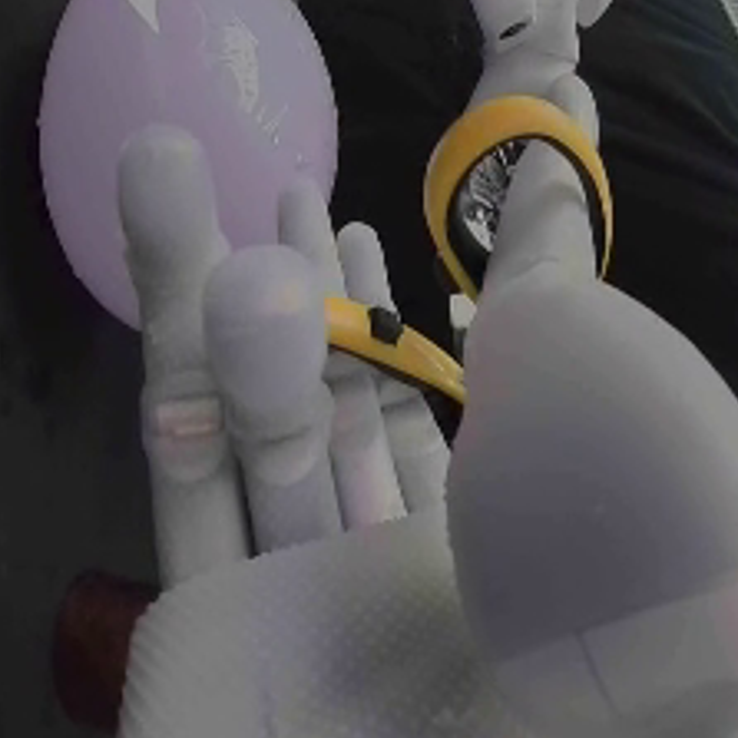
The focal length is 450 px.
(1) Let me know the depth of the point at <623, 24>. Report lengths in cm. Round it. Digits only.
Solution: 115
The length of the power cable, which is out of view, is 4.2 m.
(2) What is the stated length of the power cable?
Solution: The stated length is 4.2 m.
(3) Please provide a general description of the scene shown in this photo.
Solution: A pale grey robotic hand with a textured palm reaches over a dark surface. Beyond its fingers are a smooth, rounded lilac object and a yellow and black item with a ring-shaped end. A reddish-brown object is partly visible at the lower left, and another pale, jointed form appears at the top.
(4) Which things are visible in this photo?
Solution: A pale grey robotic hand, a rounded lilac object, a yellow and black item with a ring-shaped end, a reddish-brown object and a pale jointed form are visible on a dark background.
